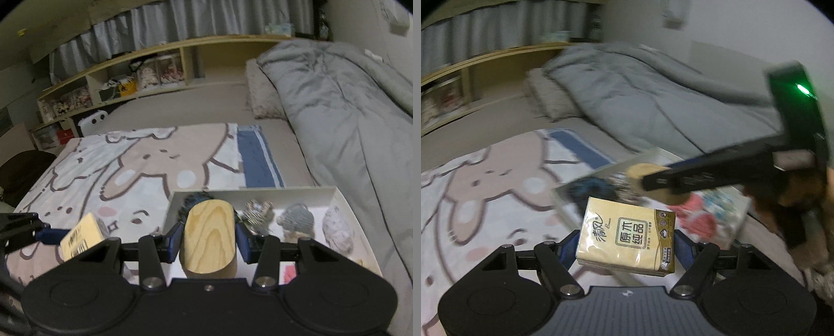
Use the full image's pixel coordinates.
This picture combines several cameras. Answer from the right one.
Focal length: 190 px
How much distance separates the camera from the yellow tissue pack at pixel (628, 236), in inches? Roughly is fine.
Approx. 5 inches.
Jaw opening for the yellow tissue pack at pixel (628, 236), in inches? Roughly is fine.
Approx. 3 inches.
